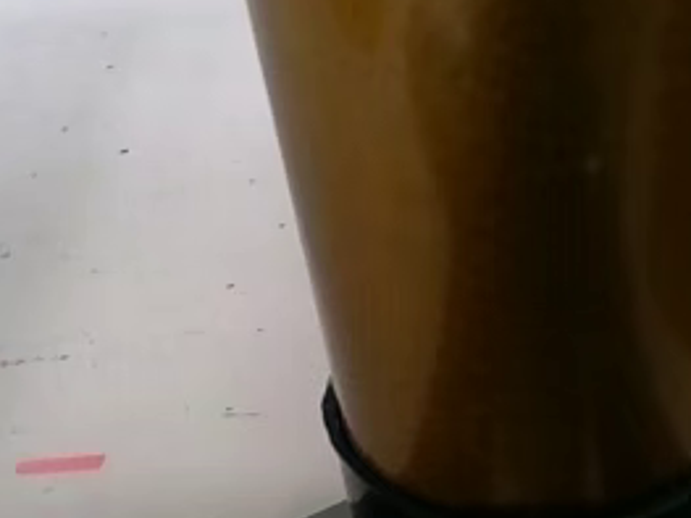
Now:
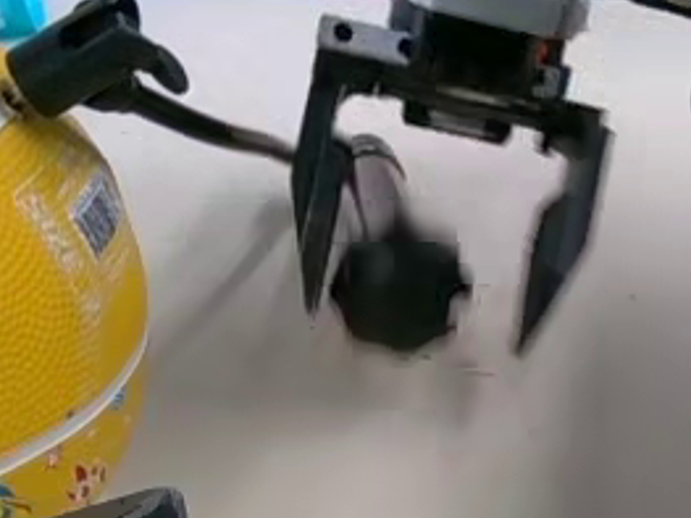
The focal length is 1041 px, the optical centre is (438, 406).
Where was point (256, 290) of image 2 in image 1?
out of view
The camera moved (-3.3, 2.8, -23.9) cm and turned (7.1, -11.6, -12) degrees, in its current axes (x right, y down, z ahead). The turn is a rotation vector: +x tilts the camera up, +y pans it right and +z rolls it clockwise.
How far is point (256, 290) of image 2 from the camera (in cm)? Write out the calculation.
Match in image 1: out of view, so can't triangulate
Depth ~ 41.8 cm
